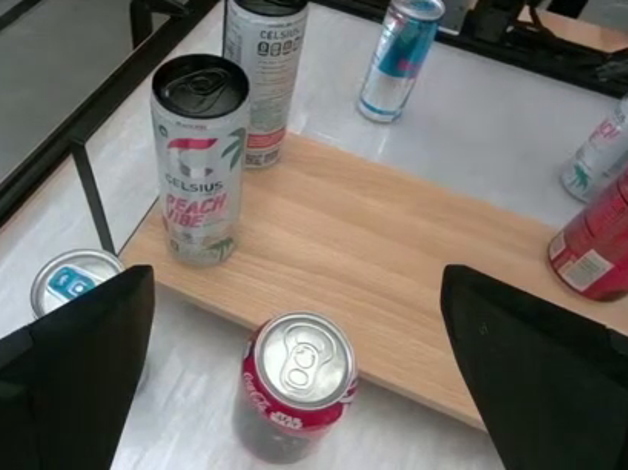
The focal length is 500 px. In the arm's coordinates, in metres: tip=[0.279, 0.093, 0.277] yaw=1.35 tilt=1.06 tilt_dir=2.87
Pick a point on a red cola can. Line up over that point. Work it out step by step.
Red cola can: pixel (297, 387)
Going straight down, the gripper lands: below the image
Error right in the image ≈ 0.029 m
Error up in the image ≈ 0.035 m
Image right, in the arm's axes = (cos(yaw), sin(yaw)) = (cos(1.35), sin(1.35)) = (0.219, 0.976)
Image up, in the arm's axes = (-sin(yaw), cos(yaw)) = (-0.976, 0.219)
Move = error right × image right + error up × image up = 0.029 × (0.219, 0.976) + 0.035 × (-0.976, 0.219) = (-0.028, 0.036) m
New position = tip + move = (0.279, 0.093) + (-0.028, 0.036) = (0.251, 0.129) m
Length of the move = √((-0.028)² + 0.036²) = 0.046 m
Lined up before the move (within 0.02 m)? 0.046 ≥ 0.02, so no
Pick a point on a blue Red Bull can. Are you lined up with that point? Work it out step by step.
Blue Red Bull can: pixel (416, 9)
Going straight down, the gripper lands: below the image
Error right in the image ≈ 0.162 m
Error up in the image ≈ 0.387 m
Image right, in the arm's axes = (cos(yaw), sin(yaw)) = (cos(1.35), sin(1.35)) = (0.219, 0.976)
Image up, in the arm's axes = (-sin(yaw), cos(yaw)) = (-0.976, 0.219)
Move = error right × image right + error up × image up = 0.162 × (0.219, 0.976) + 0.387 × (-0.976, 0.219) = (-0.342, 0.243) m
New position = tip + move = (0.279, 0.093) + (-0.342, 0.243) = (-0.063, 0.336) m
Length of the move = √((-0.342)² + 0.243²) = 0.420 m
Lined up (within 0.02 m)? 0.420 ≥ 0.02, so no
